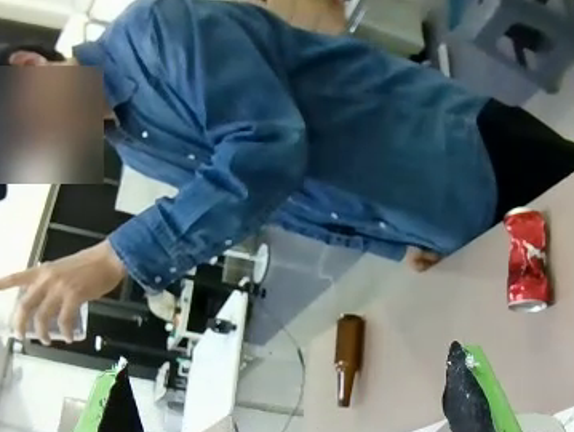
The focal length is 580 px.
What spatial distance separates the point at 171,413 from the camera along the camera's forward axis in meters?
5.23

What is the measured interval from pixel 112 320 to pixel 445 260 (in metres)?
5.28

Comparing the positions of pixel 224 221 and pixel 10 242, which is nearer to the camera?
pixel 224 221

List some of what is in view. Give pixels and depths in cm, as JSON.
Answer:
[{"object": "person", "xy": [282, 152], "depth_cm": 77.6}, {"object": "red can", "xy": [530, 260], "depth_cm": 68.5}]

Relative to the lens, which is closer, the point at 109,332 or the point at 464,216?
the point at 464,216

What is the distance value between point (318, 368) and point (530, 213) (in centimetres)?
80.6

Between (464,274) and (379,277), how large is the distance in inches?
91.61

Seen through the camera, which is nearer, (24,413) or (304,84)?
(304,84)

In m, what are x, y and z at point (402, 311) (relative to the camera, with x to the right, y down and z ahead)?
(0.213, 0.175, 1.053)

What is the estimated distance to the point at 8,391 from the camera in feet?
16.90

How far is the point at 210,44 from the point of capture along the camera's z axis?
797 millimetres

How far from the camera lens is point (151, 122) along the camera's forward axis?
2.867ft

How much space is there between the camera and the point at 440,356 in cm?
89.3

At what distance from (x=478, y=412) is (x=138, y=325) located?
593.7 centimetres

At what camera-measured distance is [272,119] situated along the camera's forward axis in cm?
79.4

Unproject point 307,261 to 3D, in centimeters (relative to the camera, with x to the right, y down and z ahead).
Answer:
(14.9, 32.5, 415.7)

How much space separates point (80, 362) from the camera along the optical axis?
18.070ft

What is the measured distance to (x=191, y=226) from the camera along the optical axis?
745mm
